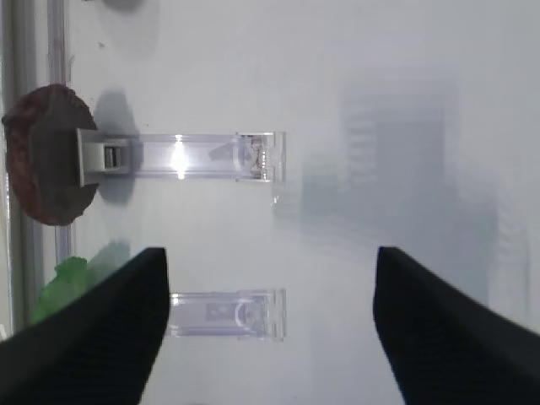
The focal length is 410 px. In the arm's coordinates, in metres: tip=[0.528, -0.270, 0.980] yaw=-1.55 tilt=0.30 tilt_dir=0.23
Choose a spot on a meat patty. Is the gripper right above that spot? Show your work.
Meat patty: at (43, 156)
Spot straight below the gripper: (286, 201)
Error right in the picture: about -0.138 m
Error up in the picture: about 0.033 m
Picture right, in the arm's axes = (cos(yaw), sin(yaw)) = (cos(-1.55), sin(-1.55)) = (0.021, -1.000)
Picture up, in the arm's axes = (-sin(yaw), cos(yaw)) = (1.000, 0.021)
Move = error right * picture right + error up * picture up = -0.138 * (0.021, -1.000) + 0.033 * (1.000, 0.021) = (0.030, 0.139) m
Target = tip + move = (0.528, -0.270) + (0.030, 0.139) = (0.558, -0.131) m
Length of the move = sqrt(0.030^2 + 0.139^2) = 0.142 m
Lined up (within 0.02 m)? 0.142 >= 0.02, so no
